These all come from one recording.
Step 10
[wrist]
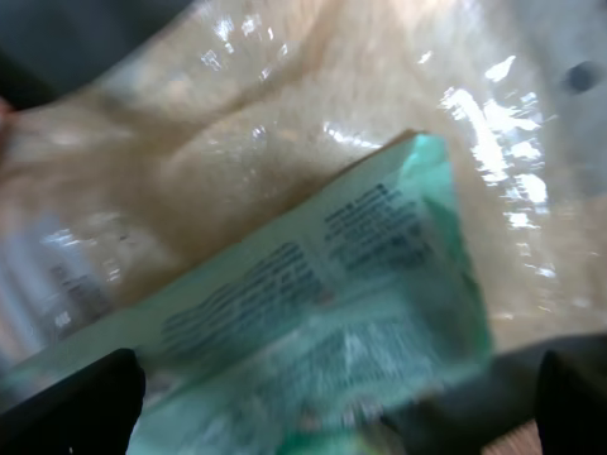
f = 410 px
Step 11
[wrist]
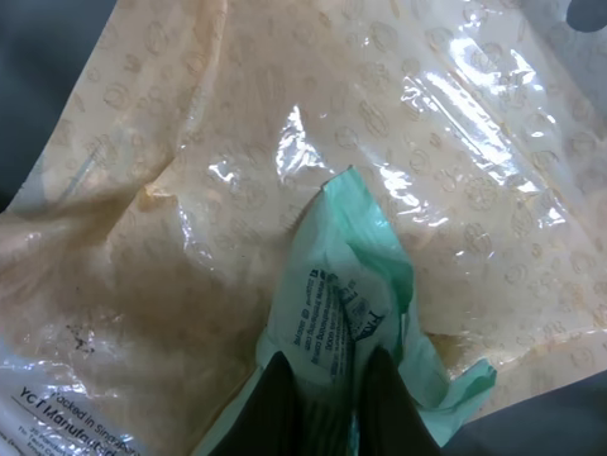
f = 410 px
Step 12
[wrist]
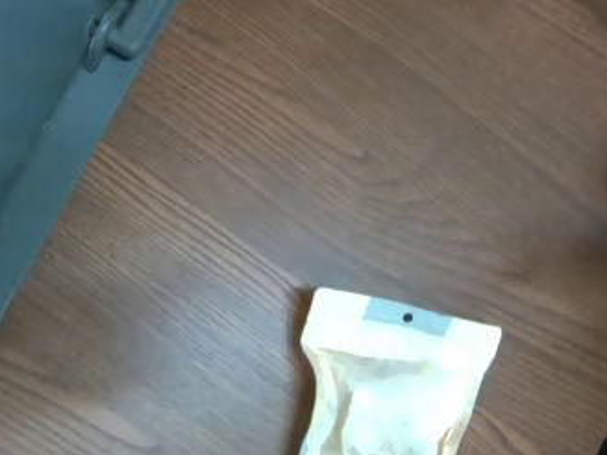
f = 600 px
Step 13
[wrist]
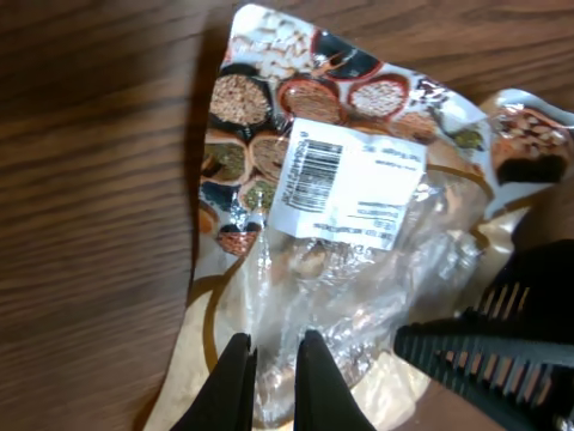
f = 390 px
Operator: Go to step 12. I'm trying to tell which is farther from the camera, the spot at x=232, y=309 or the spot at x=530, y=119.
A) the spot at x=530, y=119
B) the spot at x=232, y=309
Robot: A) the spot at x=530, y=119
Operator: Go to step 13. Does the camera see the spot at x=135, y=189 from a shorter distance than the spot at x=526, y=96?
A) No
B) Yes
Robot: B) Yes
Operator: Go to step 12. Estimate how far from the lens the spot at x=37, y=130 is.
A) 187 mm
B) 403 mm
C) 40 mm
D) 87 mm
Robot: B) 403 mm
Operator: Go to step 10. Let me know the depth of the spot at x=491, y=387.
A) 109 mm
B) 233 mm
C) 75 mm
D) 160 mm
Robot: D) 160 mm
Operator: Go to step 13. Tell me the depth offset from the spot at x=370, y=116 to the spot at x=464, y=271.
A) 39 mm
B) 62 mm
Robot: A) 39 mm
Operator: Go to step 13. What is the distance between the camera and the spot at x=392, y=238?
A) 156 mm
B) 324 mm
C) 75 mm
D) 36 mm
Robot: A) 156 mm
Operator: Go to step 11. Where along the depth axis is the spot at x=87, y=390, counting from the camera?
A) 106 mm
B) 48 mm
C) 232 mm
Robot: A) 106 mm
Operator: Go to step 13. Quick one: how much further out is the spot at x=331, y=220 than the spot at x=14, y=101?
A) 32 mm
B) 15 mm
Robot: A) 32 mm
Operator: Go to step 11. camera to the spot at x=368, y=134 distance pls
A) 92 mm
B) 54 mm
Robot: A) 92 mm
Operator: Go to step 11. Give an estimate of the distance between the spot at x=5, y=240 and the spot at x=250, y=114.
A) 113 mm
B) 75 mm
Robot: B) 75 mm
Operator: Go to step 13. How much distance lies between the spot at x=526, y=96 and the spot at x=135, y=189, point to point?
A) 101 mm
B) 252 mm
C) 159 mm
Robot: C) 159 mm
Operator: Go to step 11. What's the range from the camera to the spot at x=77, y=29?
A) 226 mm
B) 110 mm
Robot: B) 110 mm
